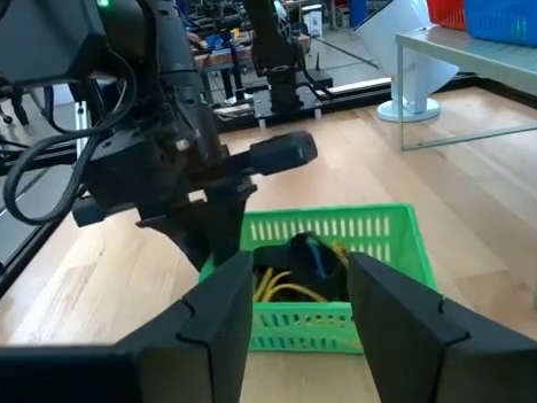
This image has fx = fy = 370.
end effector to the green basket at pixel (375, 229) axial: 18 centimeters.
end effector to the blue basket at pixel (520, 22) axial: 21 centimeters.
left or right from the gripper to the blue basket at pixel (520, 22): Right.
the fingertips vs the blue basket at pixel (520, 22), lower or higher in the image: Lower.
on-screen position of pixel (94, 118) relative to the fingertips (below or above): Above.
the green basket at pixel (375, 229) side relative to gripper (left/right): Right.
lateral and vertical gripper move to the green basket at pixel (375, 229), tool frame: Right by 8 centimeters and down by 7 centimeters.
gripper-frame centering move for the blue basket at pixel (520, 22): Right by 18 centimeters and up by 9 centimeters.
